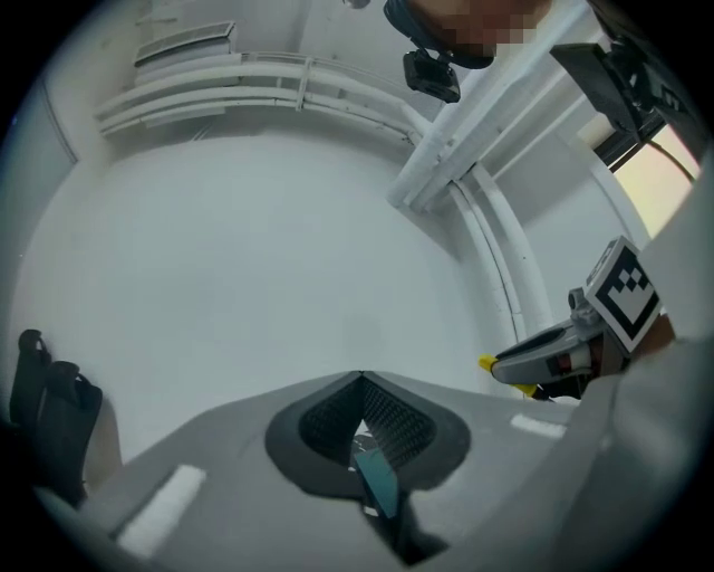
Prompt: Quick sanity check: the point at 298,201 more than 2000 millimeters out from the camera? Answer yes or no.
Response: no

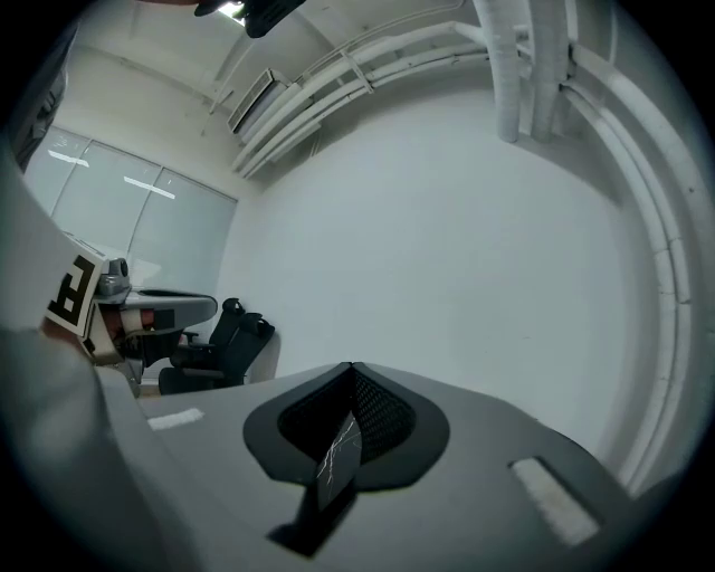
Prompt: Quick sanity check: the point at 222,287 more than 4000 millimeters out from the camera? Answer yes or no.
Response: no

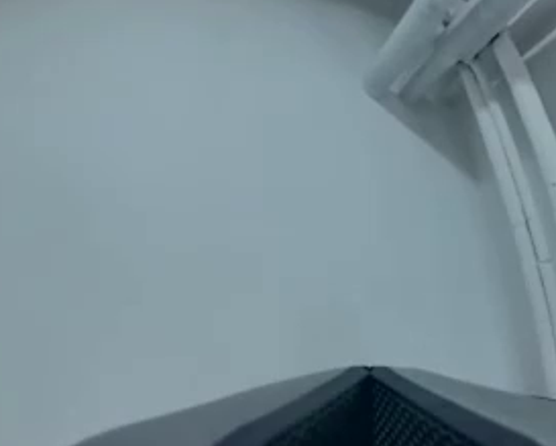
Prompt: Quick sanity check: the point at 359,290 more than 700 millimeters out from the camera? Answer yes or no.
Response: yes

